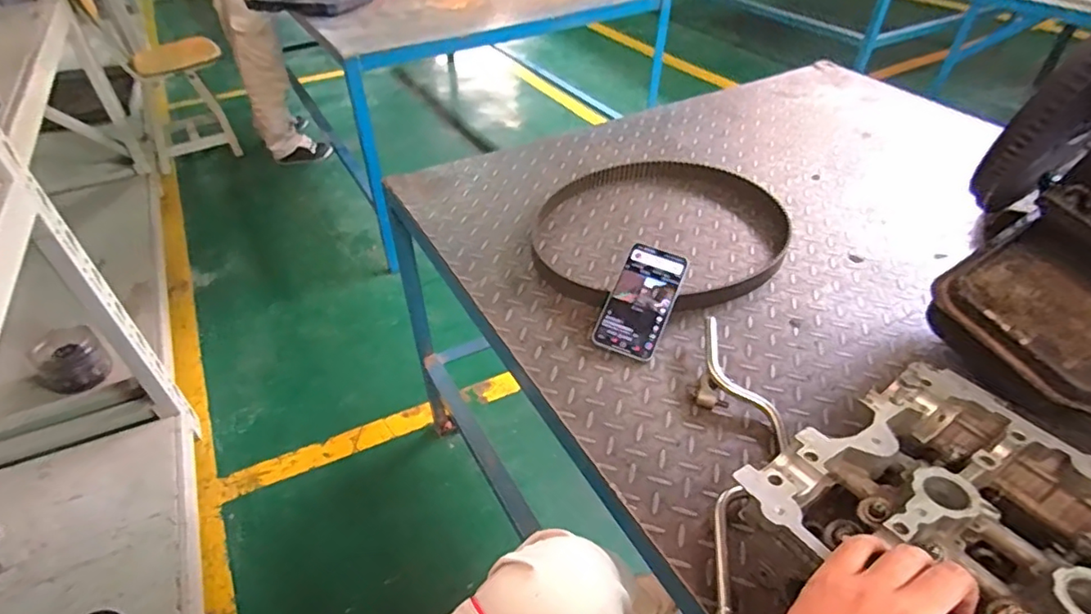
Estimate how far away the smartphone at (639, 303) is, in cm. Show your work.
Edges: (663, 251), (618, 354)
Physical span parallel to the image plane: about 14.4 cm
Span in the image = sqrt((663 - 618)^2 + (354 - 251)^2) = 112 px
Focal length: about 560 px
Distance = focal length * physical span / span in the image = 560 * 14.4 / 112 = 72.0 cm
